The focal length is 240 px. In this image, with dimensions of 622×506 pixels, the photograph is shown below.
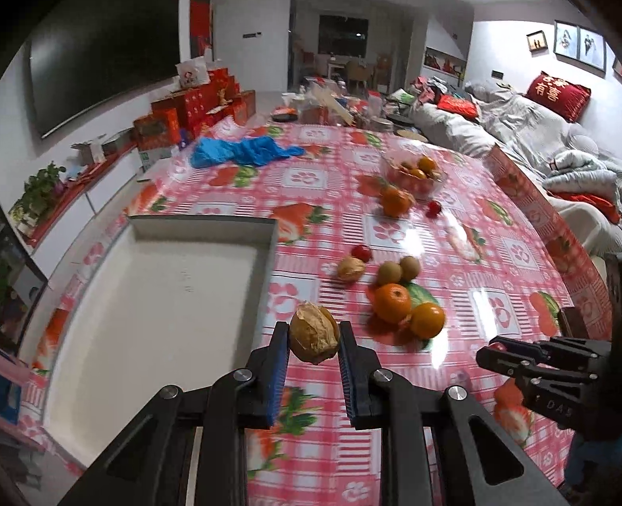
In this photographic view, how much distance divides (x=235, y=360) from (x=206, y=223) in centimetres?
16.4

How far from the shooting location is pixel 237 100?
2.221 meters

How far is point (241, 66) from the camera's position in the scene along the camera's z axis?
342.6 cm

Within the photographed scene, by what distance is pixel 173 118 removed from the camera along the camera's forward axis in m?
1.370

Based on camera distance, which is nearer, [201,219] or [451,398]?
[451,398]

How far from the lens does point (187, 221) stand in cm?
26.9

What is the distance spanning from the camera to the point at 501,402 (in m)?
0.151

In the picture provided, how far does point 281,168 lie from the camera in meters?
0.428

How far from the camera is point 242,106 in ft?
7.248

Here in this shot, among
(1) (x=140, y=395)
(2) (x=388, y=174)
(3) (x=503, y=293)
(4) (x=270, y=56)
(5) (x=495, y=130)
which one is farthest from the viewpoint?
(4) (x=270, y=56)

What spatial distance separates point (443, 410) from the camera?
5.8 cm

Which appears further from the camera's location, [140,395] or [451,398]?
[140,395]

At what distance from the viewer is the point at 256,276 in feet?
0.818

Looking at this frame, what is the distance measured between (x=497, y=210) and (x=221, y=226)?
1.664ft

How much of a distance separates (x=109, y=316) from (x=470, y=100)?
122.78 inches

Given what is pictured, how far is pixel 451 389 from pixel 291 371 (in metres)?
0.148

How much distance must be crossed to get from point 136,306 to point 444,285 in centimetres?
34.7

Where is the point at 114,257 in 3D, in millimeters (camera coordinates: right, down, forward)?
(-238, 2, 227)

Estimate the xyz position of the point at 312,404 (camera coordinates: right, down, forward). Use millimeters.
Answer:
(1, 118, 166)

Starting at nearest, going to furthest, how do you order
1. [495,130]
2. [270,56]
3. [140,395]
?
[140,395] → [495,130] → [270,56]

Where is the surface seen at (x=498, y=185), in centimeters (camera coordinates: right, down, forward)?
(48.4, -18.3, 48.1)

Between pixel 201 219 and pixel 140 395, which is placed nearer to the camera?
pixel 140 395

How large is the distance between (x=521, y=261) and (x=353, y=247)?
30.2 centimetres
